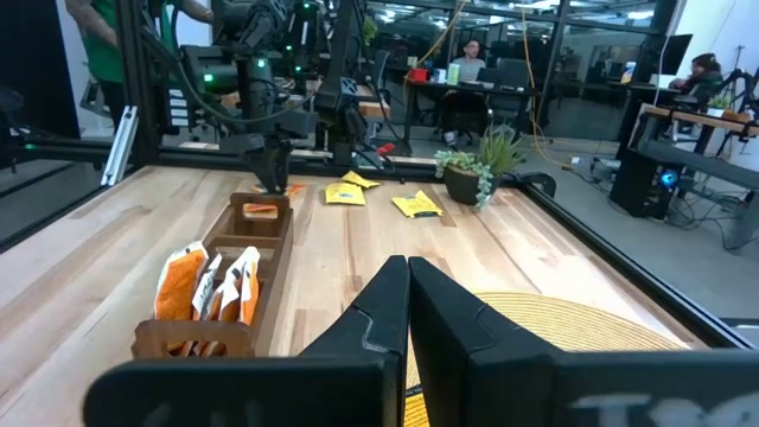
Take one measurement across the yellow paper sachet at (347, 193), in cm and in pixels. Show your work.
Physical size ≈ 6.2 cm
Edge pixels: (325, 192), (362, 194)
Apparent size = √((362 - 325)² + (194 - 192)²) = 37 px
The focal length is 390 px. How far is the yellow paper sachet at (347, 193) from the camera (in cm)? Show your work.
Distance from the camera = focal length × physical size / apparent size = 390 × 6.2 / 37 = 65.4 cm
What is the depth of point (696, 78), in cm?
319.4
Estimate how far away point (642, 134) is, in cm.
353.4
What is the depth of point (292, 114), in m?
0.57
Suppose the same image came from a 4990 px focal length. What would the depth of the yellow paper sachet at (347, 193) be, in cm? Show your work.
Distance from the camera = focal length × physical size / apparent size = 4990 × 6.2 / 37 = 836.2 cm
